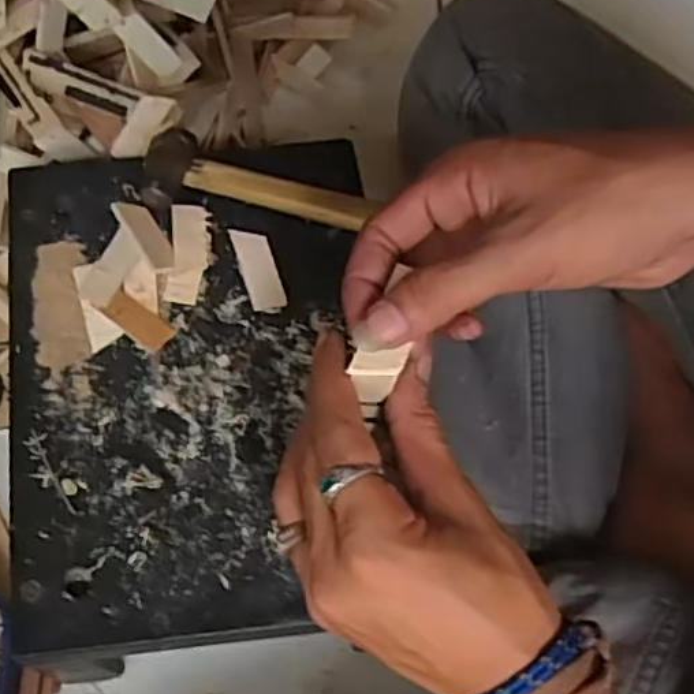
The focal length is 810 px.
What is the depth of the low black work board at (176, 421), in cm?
42.3
